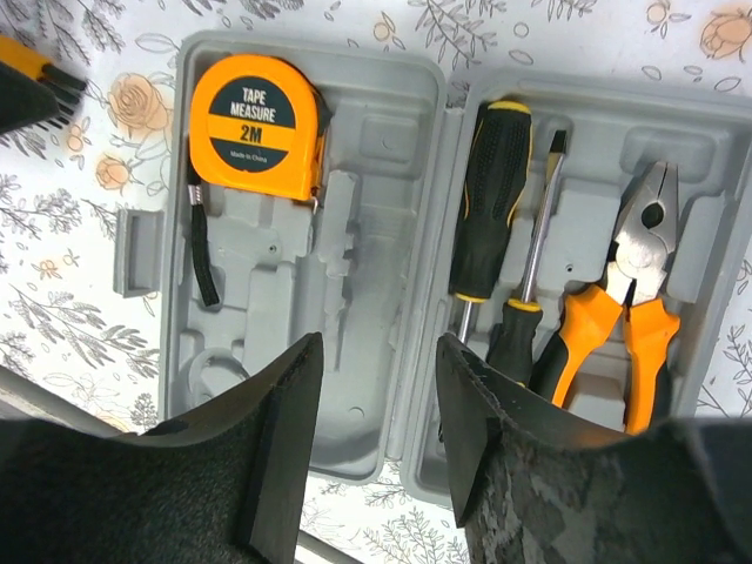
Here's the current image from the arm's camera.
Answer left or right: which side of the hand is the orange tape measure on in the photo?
left
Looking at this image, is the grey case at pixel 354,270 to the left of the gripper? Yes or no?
yes
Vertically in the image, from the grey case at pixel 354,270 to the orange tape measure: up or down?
up
